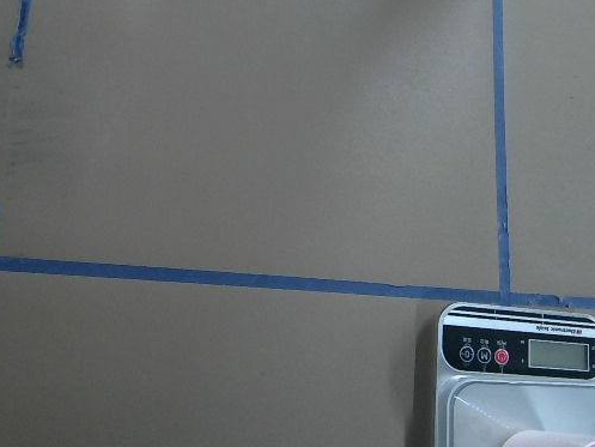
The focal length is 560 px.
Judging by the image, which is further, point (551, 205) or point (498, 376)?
point (551, 205)

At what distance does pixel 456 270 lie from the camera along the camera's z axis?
0.456m

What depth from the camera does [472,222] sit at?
1.527 ft

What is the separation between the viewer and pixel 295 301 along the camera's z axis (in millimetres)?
425

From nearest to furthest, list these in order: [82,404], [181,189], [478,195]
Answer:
[82,404] < [181,189] < [478,195]

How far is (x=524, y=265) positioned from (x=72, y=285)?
0.358 m

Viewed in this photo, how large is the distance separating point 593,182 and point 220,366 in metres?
0.359

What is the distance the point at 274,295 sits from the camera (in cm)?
42.2

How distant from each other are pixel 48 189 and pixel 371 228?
0.803 feet

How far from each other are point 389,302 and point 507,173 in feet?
0.512

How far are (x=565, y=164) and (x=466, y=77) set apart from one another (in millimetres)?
118

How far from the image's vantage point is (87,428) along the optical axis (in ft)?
1.255

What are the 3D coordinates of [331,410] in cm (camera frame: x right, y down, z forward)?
(2.5, 13.9, 41.8)

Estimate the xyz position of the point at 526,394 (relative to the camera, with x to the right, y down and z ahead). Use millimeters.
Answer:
(170, 127, 417)

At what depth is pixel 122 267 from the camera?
403 millimetres

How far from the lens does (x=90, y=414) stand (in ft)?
1.260

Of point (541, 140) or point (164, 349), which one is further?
point (541, 140)

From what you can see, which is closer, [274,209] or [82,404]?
[82,404]

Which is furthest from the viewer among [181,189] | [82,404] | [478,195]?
[478,195]

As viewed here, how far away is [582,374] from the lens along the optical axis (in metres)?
0.444

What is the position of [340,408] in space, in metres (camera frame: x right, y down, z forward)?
(0.032, 0.138, 0.420)

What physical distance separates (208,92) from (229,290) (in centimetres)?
15.5

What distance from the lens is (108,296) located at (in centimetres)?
39.8
